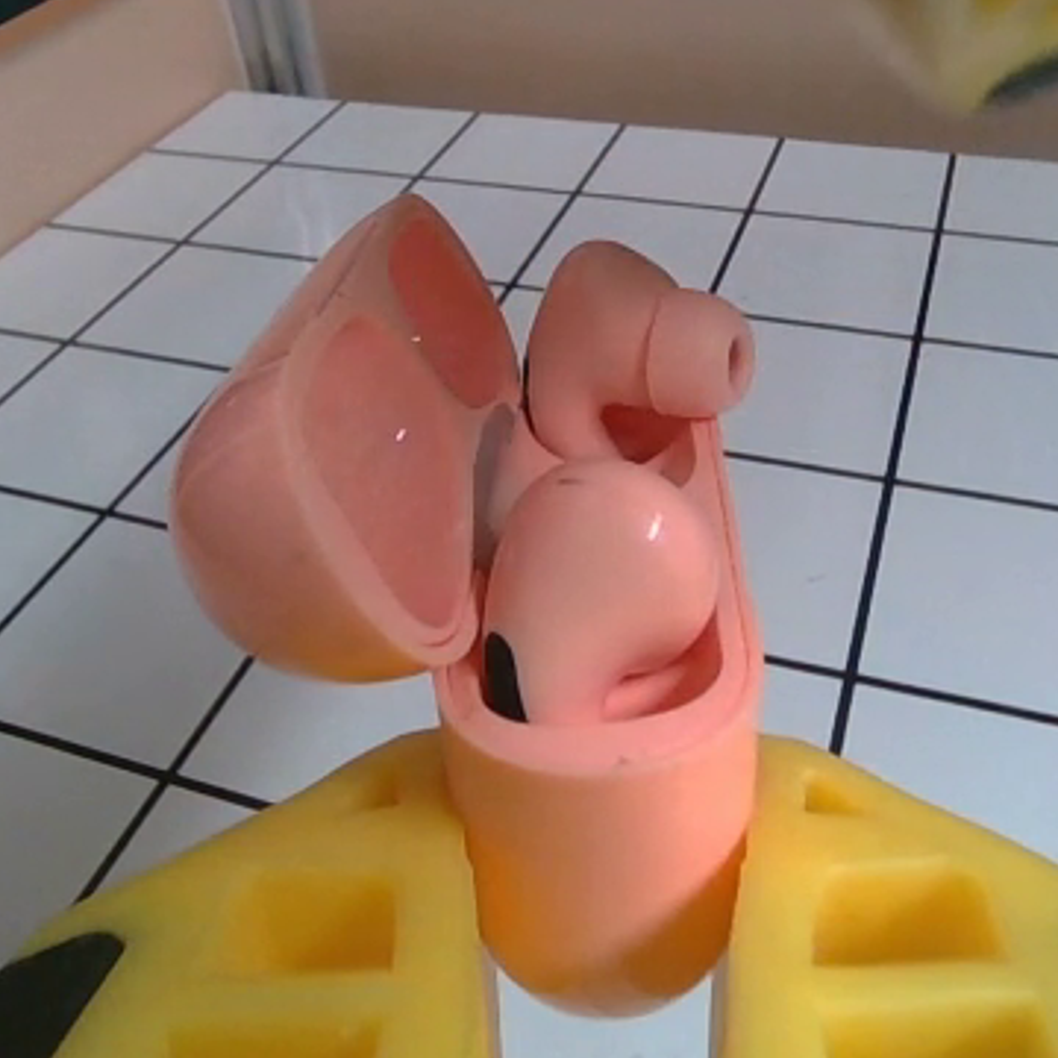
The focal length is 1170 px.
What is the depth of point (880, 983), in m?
0.064
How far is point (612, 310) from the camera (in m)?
0.095
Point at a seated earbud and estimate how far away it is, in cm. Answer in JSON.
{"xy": [606, 571], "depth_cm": 7.7}
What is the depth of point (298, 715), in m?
0.386
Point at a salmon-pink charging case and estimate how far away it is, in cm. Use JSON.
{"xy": [351, 462], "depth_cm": 7.5}
